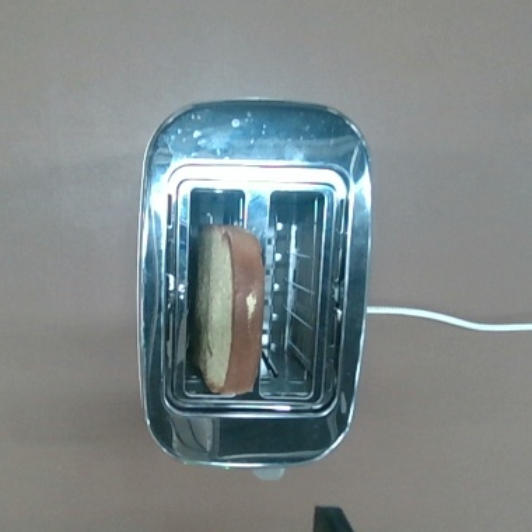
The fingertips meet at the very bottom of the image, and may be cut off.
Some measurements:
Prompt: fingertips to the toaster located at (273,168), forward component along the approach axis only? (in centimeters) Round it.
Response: about 20 centimeters

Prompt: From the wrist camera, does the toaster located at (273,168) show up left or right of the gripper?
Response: right

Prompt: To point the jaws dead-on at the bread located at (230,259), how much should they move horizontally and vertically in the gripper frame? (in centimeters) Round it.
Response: right 3 centimeters, then up 8 centimeters

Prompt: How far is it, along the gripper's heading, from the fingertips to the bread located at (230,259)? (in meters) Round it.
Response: about 0.16 meters

